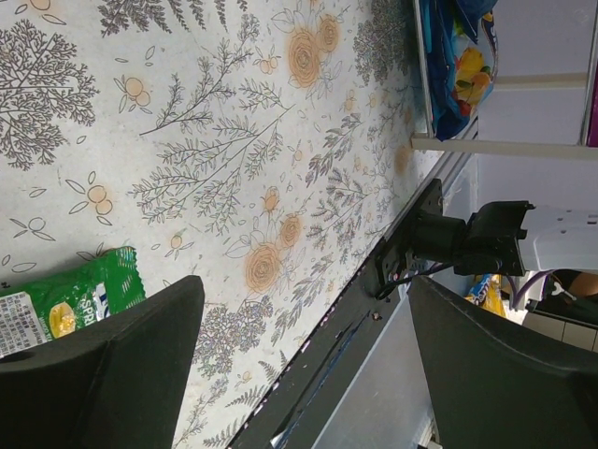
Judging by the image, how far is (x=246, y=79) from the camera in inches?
11.03

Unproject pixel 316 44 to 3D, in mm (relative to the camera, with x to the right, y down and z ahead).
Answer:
(15, -149, 333)

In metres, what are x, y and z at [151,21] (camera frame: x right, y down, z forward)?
(-0.080, -0.110, 0.221)

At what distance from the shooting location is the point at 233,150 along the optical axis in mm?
281

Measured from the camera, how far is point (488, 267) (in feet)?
1.514

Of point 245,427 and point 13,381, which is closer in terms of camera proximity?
point 13,381

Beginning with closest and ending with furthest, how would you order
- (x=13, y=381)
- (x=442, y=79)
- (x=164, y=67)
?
(x=13, y=381) < (x=164, y=67) < (x=442, y=79)

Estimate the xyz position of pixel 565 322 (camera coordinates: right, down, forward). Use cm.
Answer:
(264.0, 96.5, 383.2)

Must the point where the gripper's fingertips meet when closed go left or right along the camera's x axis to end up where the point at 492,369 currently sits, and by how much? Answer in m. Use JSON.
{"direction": "right", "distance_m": 0.036}

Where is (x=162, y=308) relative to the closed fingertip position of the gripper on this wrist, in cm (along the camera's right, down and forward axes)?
(-4.0, 0.2, -4.1)

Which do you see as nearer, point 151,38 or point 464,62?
point 151,38

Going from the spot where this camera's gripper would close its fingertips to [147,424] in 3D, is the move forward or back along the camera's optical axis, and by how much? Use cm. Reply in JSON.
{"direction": "back", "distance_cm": 5.1}

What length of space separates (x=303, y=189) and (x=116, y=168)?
0.548ft

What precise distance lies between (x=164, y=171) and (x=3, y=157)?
0.080 metres

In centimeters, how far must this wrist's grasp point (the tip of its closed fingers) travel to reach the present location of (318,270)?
24.2

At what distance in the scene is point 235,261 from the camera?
0.986 feet

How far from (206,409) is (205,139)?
197 mm

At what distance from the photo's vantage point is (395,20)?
1.415ft

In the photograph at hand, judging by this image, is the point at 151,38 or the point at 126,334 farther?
the point at 151,38

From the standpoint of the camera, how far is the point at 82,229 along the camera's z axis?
0.210 metres

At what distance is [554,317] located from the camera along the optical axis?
3876 mm

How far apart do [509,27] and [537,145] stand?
0.298 meters

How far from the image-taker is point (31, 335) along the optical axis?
17.8 centimetres

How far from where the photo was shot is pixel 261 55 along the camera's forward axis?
28.8 cm

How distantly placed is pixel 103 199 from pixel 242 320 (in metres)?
0.147

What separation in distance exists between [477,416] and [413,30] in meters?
0.475

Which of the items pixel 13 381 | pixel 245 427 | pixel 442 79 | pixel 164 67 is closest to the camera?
pixel 13 381
